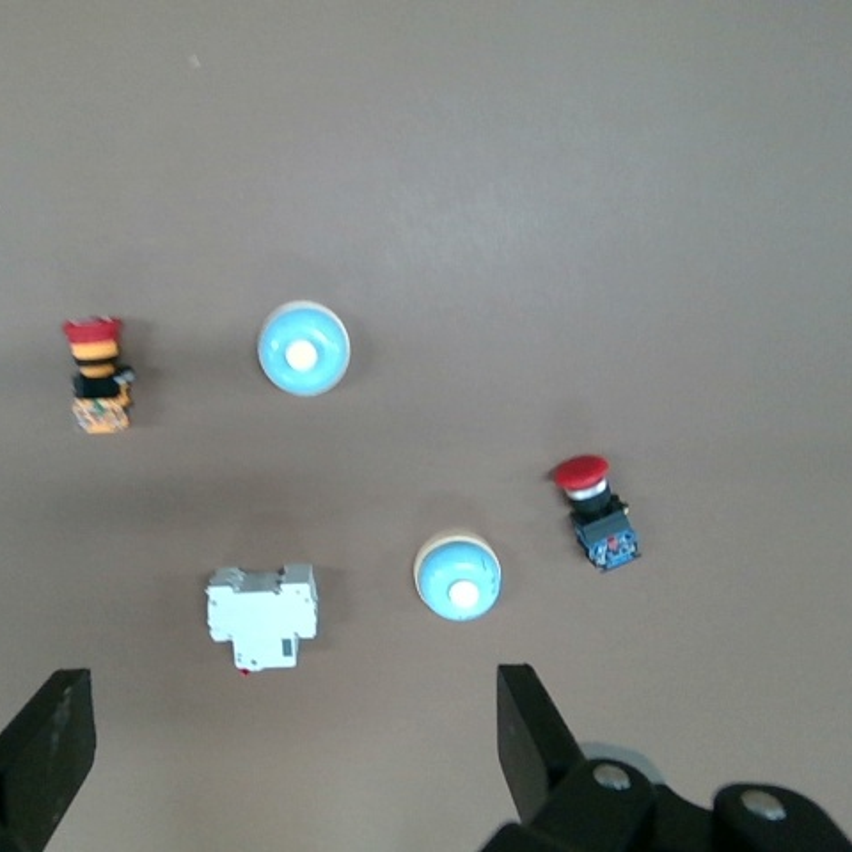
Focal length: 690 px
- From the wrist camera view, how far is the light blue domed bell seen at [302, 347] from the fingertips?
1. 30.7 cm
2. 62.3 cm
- 1.
